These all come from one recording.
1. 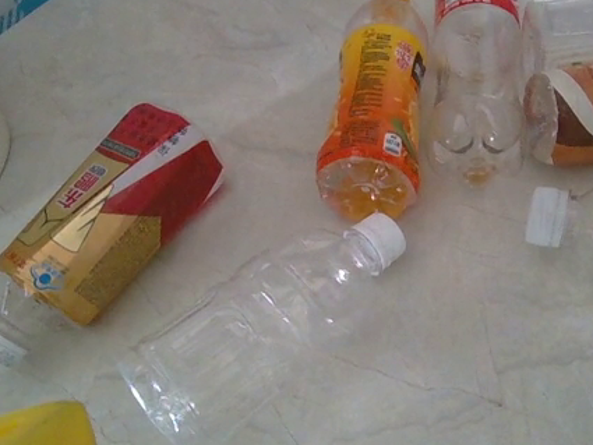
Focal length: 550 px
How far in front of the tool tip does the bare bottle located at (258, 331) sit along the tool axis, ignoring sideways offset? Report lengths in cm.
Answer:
14.5
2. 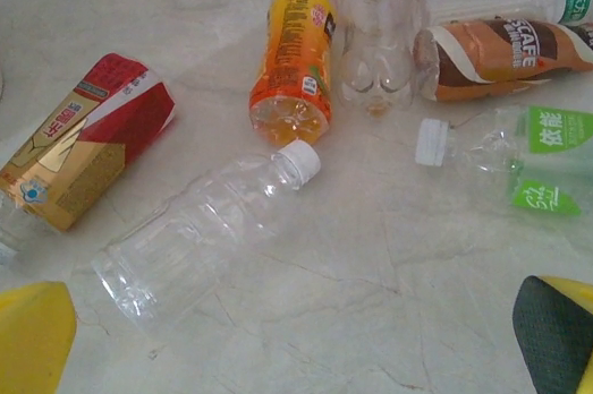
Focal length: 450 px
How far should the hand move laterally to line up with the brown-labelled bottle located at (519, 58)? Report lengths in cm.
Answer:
right 16.4
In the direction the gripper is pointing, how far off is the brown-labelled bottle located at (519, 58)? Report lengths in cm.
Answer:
24.3
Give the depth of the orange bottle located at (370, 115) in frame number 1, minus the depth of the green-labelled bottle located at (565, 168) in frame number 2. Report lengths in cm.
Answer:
6.9
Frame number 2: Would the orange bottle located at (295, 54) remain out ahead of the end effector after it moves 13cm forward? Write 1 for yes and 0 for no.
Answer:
1
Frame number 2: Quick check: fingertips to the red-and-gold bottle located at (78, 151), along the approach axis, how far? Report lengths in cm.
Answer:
21.8
